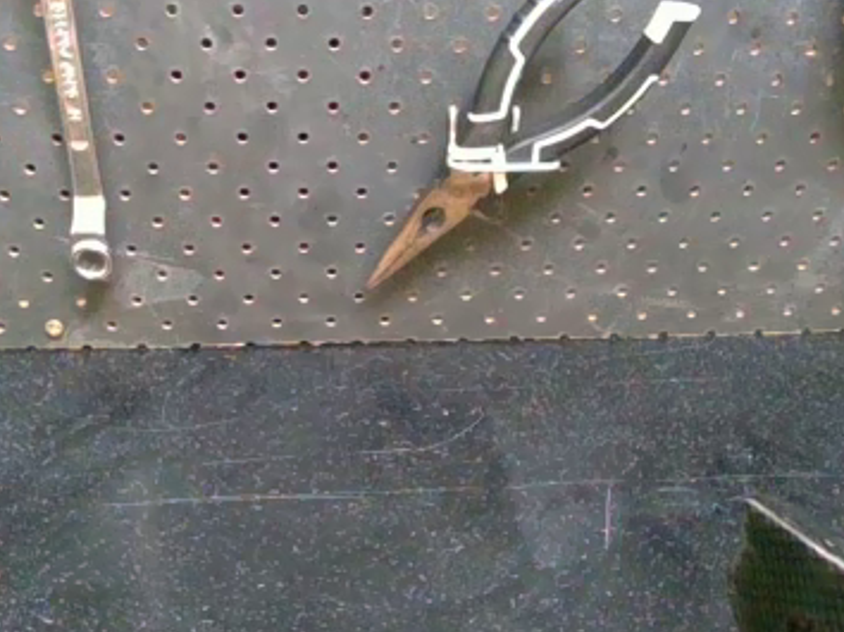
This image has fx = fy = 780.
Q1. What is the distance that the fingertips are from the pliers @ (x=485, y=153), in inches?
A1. Something like 9.1 inches.

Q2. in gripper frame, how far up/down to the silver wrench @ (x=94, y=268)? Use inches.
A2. It's 3.2 inches down.

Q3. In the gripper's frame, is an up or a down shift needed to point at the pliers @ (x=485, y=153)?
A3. Shift down.

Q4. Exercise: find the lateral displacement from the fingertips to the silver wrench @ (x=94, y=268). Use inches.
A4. It comes to 4.9 inches to the left.

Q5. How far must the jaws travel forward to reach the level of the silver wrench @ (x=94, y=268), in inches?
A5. Roughly 9.1 inches.

